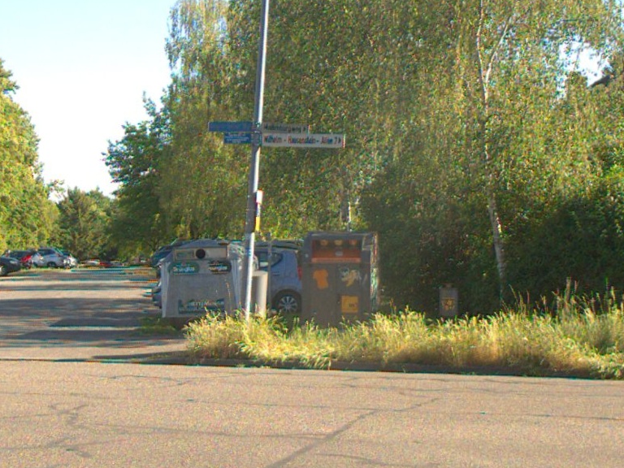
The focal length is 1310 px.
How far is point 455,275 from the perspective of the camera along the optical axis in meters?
27.4

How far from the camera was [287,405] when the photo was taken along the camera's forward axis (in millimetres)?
13290

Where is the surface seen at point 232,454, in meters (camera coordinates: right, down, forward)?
(-0.62, 1.63, 10.13)

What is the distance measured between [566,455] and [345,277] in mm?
12944

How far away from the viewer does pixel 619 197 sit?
2277cm

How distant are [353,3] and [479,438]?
19.2m

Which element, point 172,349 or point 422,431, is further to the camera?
point 172,349

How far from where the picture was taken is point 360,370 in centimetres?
1871

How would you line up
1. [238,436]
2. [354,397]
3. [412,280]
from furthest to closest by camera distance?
[412,280] > [354,397] > [238,436]

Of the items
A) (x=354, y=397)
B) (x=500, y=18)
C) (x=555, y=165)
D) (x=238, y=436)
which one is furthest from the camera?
(x=500, y=18)

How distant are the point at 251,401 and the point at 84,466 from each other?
4.33m

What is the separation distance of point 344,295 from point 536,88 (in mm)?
7314

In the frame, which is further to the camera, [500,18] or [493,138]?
[500,18]

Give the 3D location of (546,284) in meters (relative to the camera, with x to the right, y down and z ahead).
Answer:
(4.11, 0.85, 23.58)

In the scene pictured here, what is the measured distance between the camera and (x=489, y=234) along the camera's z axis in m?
24.8

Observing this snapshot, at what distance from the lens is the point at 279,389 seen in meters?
15.1

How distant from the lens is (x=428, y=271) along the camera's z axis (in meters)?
28.1

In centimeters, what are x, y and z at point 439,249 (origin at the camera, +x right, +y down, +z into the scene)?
(269, 32, 2804)

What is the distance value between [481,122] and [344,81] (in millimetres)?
4490

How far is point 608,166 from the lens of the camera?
86.2 ft

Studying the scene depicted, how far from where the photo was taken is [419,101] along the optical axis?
2489 cm

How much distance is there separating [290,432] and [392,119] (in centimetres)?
1505

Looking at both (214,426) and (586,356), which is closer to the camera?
(214,426)
